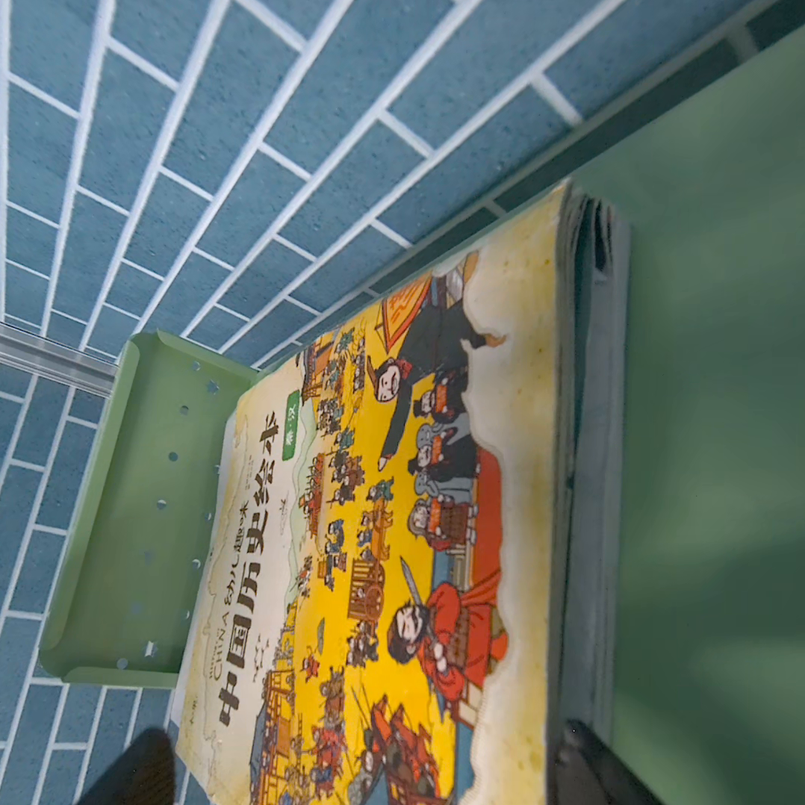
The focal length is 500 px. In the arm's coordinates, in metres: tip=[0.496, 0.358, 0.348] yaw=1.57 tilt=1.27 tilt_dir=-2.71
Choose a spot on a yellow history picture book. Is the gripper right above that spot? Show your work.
Yellow history picture book: at (399, 536)
Spot straight below the gripper: (491, 759)
Gap right in the image ≈ -0.024 m
Gap up in the image ≈ 0.061 m
Image right, in the arm's axes = (cos(yaw), sin(yaw)) = (cos(1.57), sin(1.57)) = (0.001, 1.000)
Image up, in the arm's axes = (-sin(yaw), cos(yaw)) = (-1.000, 0.001)
Move = gap right × image right + gap up × image up = -0.024 × (0.001, 1.000) + 0.061 × (-1.000, 0.001) = (-0.061, -0.024) m
New position = tip + move = (0.496, 0.358) + (-0.061, -0.024) = (0.435, 0.334) m
Distance to move = √((-0.061)² + (-0.024)²) = 0.066 m
Lined up (within 0.02 m)? 0.066 ≥ 0.02, so no
